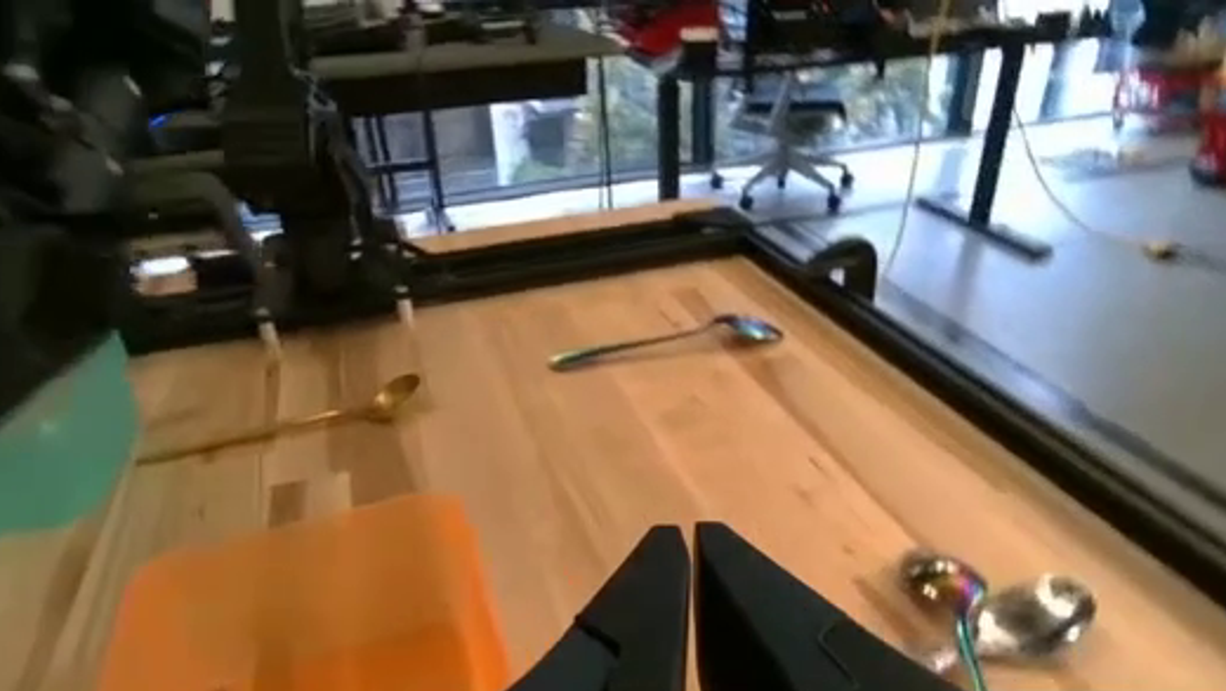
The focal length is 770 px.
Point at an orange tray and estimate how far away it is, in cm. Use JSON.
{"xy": [321, 621], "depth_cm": 32.3}
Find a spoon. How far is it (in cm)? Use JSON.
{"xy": [750, 328], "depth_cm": 56.7}
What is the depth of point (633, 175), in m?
3.405
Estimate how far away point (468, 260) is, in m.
0.694
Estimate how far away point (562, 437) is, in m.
0.472
